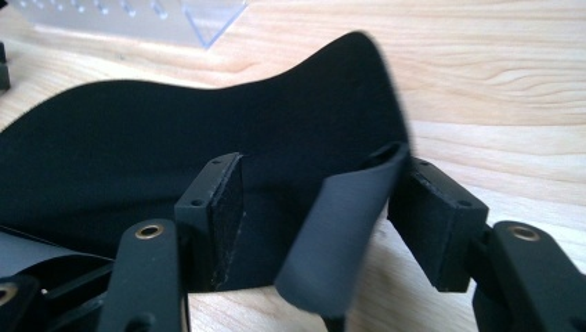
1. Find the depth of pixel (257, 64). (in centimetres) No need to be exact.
21 centimetres
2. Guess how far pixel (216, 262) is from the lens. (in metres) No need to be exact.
0.07 metres
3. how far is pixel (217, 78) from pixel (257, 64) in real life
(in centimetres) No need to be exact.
3 centimetres
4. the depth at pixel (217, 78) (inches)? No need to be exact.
9 inches
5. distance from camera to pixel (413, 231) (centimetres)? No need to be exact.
9 centimetres
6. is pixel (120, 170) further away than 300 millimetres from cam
No
